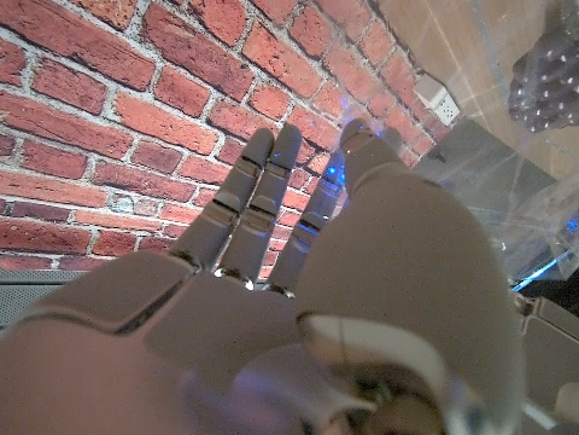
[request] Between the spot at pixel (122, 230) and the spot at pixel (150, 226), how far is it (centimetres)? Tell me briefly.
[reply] Just about 5.9 cm.
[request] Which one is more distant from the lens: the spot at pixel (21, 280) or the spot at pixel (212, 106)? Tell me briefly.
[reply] The spot at pixel (21, 280) is further away.
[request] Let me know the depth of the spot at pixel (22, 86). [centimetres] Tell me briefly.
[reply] About 40.0 cm from the camera.
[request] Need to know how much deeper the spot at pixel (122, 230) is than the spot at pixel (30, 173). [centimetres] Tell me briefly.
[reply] I'd say 17.5 cm.
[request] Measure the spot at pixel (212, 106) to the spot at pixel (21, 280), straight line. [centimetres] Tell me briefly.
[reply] It's about 135.8 cm.
